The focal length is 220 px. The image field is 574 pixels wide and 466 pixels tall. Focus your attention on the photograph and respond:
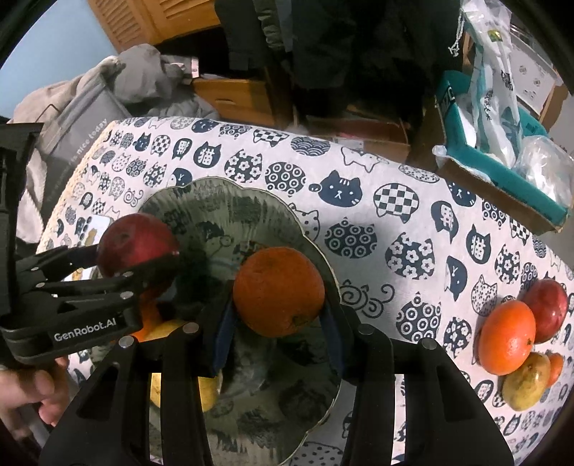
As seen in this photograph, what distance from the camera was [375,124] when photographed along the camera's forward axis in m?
0.508

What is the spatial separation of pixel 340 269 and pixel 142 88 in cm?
71.0

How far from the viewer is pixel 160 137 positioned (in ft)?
0.897

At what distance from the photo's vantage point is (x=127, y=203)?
0.257 m

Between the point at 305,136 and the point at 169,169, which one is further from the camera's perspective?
the point at 169,169

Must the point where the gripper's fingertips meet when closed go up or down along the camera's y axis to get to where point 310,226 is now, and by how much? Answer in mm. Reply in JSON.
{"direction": "up", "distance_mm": 41}

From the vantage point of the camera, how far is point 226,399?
0.143 meters

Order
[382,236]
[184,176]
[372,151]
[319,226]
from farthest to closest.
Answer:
[372,151] > [184,176] > [319,226] > [382,236]

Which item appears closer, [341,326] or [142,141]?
[341,326]

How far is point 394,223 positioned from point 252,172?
14.4 centimetres

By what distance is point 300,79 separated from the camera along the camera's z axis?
1.111 feet

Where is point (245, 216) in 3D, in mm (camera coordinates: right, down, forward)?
(-30, -14, 208)

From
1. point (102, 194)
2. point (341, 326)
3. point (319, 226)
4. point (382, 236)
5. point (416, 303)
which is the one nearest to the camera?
point (341, 326)

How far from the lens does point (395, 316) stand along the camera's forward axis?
0.429 ft

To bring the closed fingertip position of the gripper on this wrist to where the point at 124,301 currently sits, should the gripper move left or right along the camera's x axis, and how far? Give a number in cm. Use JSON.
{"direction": "left", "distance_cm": 7.3}

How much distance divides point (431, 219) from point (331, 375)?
0.141 meters

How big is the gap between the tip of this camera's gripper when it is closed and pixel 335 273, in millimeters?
55

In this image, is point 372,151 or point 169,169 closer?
point 169,169

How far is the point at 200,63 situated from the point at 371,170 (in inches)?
32.24

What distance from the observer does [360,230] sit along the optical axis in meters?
0.169

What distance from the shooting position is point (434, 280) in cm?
13.0

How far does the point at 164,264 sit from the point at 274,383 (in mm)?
121

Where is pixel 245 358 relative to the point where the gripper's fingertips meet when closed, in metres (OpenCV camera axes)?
(-0.027, 0.066, 0.028)

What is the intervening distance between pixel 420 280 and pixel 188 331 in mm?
150

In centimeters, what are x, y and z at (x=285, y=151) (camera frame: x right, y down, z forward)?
(0.7, -8.1, 21.2)

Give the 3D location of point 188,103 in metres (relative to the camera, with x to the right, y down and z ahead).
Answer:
(-0.316, -0.457, 0.649)

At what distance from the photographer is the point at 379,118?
0.525m
